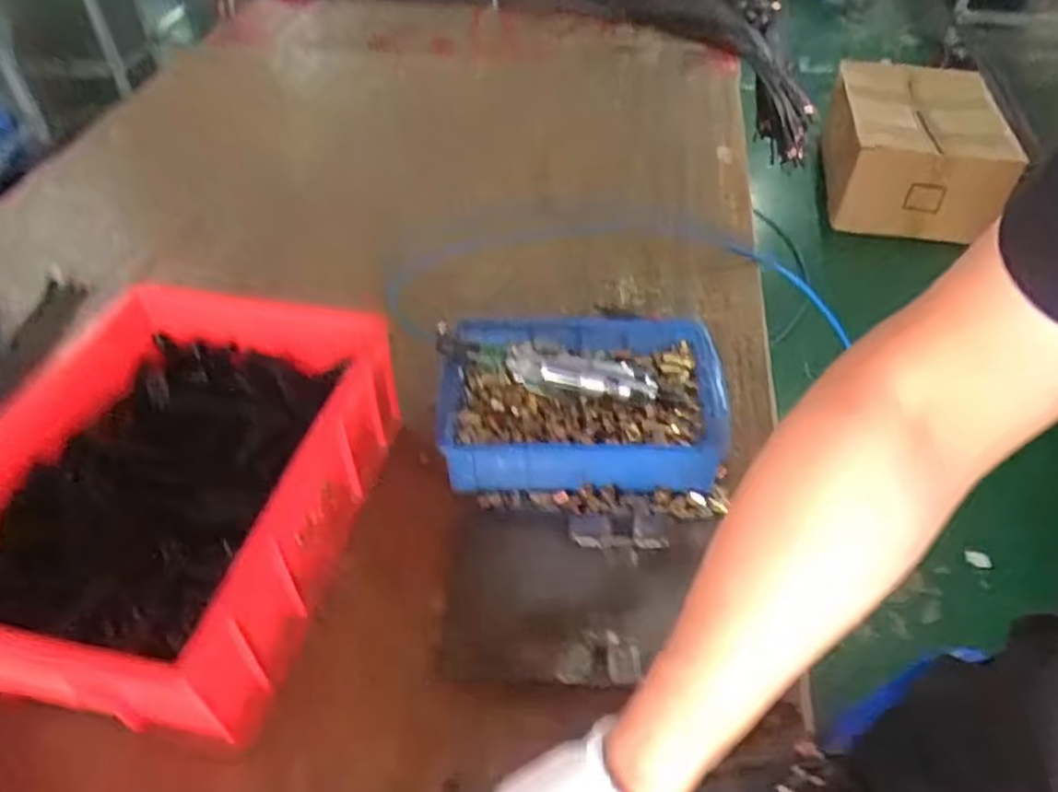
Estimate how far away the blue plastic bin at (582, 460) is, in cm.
81.3
